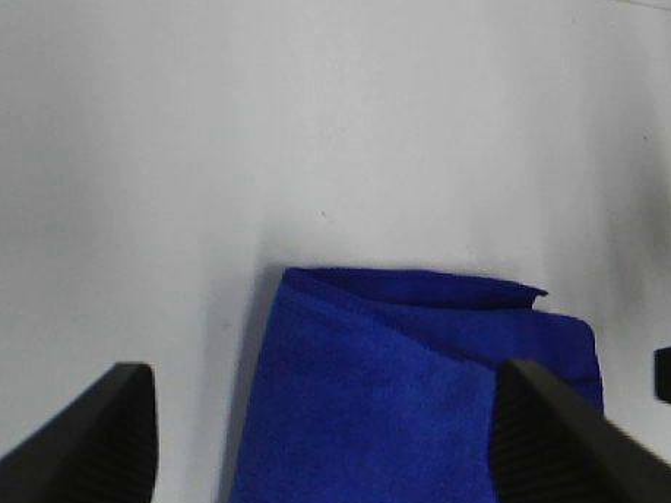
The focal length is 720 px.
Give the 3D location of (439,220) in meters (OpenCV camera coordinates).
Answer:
(0.049, -0.015, 0.343)

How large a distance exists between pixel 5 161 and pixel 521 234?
24.3 centimetres

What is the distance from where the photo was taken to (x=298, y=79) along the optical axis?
12.28 inches

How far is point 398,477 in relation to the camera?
0.26 m

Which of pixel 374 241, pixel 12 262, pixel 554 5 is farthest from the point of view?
pixel 554 5

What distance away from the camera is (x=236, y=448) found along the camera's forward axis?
28.0 centimetres

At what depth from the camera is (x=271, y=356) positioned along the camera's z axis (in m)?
0.27

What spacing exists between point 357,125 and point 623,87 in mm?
194

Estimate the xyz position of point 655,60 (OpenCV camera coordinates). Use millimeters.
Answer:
(197, -118, 447)

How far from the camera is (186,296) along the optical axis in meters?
0.28

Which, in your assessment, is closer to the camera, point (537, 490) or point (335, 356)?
point (537, 490)

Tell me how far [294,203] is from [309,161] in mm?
21

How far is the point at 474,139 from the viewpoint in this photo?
1.184 ft

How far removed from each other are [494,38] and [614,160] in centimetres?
10.4

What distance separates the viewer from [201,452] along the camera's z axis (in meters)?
0.27

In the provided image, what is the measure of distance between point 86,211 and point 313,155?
0.10m

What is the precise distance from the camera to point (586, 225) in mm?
397

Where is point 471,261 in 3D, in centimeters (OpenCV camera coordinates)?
(6.6, 0.5, 35.1)

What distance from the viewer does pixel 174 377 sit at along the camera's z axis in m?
0.27

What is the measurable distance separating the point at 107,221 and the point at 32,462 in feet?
0.61

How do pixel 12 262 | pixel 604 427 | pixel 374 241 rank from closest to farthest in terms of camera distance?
1. pixel 604 427
2. pixel 12 262
3. pixel 374 241

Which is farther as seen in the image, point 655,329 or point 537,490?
point 655,329

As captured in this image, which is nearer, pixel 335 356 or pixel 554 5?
pixel 335 356
